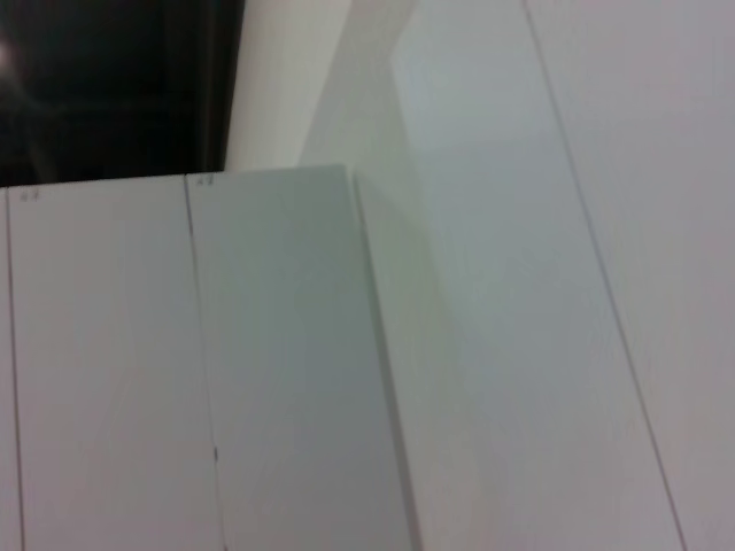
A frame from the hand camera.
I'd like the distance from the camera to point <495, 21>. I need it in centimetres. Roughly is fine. 81
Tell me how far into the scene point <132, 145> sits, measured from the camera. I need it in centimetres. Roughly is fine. 297
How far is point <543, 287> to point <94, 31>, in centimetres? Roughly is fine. 234
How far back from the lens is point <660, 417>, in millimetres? 647
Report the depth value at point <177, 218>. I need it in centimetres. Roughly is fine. 143
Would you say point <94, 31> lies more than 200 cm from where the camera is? Yep
